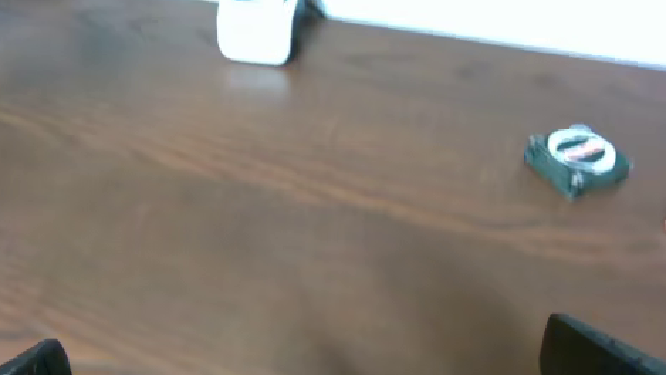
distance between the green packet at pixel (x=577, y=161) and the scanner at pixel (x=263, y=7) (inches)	14.0
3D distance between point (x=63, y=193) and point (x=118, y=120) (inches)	4.3
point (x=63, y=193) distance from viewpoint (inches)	15.2
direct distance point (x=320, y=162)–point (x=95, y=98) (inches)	10.4
